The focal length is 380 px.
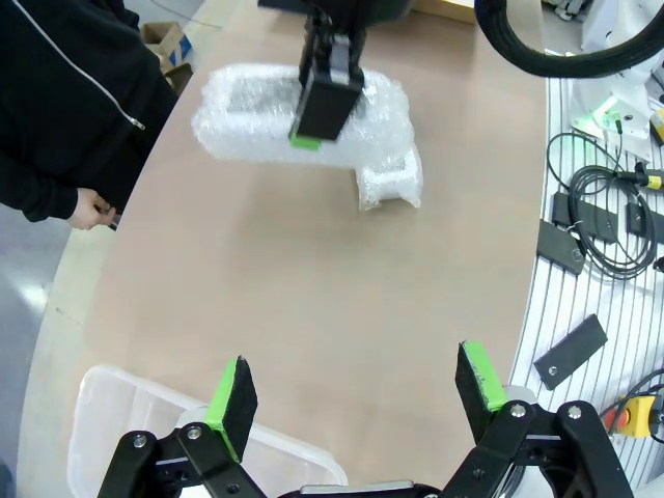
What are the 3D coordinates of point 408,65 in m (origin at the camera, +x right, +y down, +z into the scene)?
(0.124, -0.304, 0.547)

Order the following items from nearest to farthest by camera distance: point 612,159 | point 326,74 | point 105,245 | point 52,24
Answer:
point 326,74 → point 52,24 → point 612,159 → point 105,245

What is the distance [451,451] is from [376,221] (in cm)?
31.4

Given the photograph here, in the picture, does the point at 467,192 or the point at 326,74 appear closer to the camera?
the point at 326,74

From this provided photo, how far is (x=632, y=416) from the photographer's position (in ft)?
1.498

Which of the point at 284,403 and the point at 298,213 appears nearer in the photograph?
the point at 284,403

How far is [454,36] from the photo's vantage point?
0.559 meters

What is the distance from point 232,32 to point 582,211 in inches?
29.00

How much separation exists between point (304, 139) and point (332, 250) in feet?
0.869

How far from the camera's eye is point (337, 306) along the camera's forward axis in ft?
1.527

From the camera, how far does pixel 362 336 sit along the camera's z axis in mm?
454

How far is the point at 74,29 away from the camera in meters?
0.421

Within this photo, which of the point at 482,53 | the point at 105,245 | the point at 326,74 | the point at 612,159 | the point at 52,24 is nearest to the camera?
the point at 326,74

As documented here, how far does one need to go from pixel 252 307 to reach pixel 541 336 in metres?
0.477

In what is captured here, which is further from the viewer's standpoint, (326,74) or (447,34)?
(447,34)

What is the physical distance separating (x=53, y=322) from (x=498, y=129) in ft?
6.208

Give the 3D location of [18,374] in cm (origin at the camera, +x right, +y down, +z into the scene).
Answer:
(-159.2, 61.0, 135.1)

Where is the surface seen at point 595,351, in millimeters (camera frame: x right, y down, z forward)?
(464, 171, 531)

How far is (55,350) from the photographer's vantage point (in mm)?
1388

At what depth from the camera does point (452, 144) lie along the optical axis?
0.506m

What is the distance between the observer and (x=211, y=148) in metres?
0.293

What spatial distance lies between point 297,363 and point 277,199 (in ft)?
0.722

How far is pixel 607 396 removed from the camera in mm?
522
